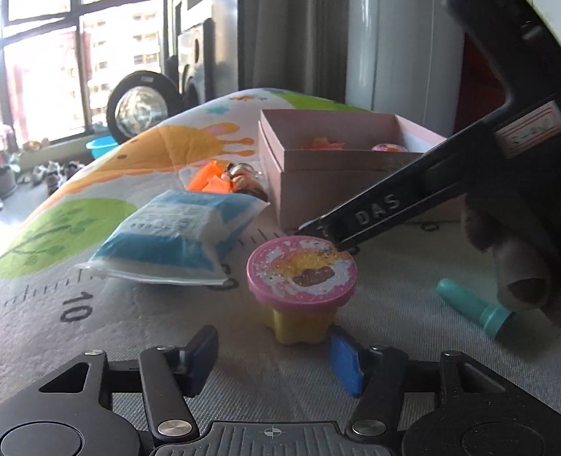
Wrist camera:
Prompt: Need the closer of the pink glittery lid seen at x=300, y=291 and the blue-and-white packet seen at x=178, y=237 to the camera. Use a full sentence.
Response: Looking at the pink glittery lid seen at x=300, y=291 and the blue-and-white packet seen at x=178, y=237, the camera sits closer to the pink glittery lid.

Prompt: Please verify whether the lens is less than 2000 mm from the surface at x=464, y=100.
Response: yes

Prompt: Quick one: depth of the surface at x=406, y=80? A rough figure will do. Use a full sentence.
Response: As far as I can tell, the surface at x=406, y=80 is 726 mm from the camera.

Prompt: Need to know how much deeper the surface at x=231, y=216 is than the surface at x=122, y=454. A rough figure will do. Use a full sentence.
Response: The additional distance from the camera to the surface at x=231, y=216, beyond the surface at x=122, y=454, is 182 mm.

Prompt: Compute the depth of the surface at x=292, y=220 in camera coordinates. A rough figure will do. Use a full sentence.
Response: The camera sees the surface at x=292, y=220 at a depth of 275 mm.

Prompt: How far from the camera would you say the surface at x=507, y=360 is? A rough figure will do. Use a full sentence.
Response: The range from the camera to the surface at x=507, y=360 is 153 mm.

